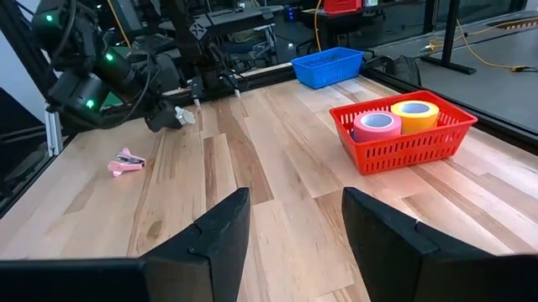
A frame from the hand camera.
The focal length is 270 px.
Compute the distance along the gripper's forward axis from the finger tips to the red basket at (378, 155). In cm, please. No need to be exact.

22 cm

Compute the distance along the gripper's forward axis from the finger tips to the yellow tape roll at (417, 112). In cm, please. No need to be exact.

27 cm

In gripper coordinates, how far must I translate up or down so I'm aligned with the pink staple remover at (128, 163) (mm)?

128 mm down

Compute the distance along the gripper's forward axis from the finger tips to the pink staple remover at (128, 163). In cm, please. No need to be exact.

34 cm

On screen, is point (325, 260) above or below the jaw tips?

below

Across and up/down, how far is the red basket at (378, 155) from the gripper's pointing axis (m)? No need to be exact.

0.12 m right and 0.07 m down

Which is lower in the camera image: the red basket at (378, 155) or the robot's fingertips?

the robot's fingertips

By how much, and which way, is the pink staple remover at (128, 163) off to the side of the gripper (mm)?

261 mm left

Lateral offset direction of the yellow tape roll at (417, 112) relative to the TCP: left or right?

right

